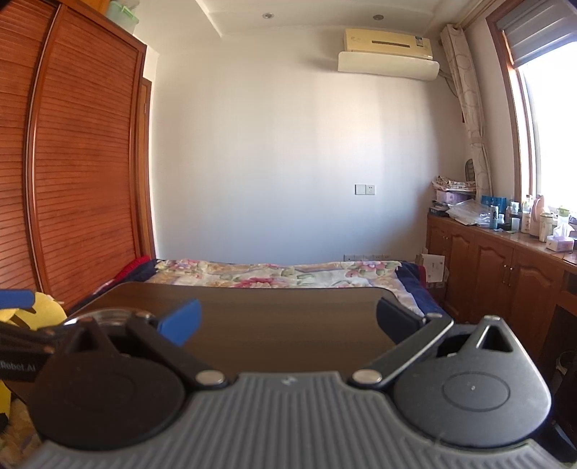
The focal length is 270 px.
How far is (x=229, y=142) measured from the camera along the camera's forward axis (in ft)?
7.255

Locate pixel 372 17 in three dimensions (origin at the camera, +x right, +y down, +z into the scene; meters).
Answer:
(0.743, -1.973, 1.713)

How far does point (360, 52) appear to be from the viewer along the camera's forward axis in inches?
68.49

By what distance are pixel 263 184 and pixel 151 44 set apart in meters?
1.920

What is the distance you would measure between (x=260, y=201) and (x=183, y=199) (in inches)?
29.44

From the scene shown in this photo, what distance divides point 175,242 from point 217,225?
47.9 centimetres

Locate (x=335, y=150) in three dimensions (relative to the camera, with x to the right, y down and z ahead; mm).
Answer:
(386, -723, 2159)

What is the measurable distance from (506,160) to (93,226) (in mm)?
2595

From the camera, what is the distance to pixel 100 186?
1024 mm

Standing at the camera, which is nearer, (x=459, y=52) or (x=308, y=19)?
(x=459, y=52)

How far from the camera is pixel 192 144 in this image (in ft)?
7.340

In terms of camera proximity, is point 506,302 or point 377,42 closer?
point 506,302

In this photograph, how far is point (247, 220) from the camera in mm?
2318

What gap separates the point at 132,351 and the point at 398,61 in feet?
7.937

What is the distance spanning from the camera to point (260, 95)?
211.8 centimetres

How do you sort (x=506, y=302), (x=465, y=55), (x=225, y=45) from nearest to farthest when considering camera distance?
(x=506, y=302) < (x=465, y=55) < (x=225, y=45)

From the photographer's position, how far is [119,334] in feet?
0.234

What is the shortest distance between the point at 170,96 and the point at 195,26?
0.746 metres

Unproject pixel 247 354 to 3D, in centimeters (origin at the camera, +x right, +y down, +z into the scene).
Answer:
(-6.2, 17.4, 36.1)

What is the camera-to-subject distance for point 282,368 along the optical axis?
13.02 inches

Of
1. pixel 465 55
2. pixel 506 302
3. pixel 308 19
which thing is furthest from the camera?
pixel 308 19

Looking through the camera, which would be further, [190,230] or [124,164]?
[190,230]

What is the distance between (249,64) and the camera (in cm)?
207.0
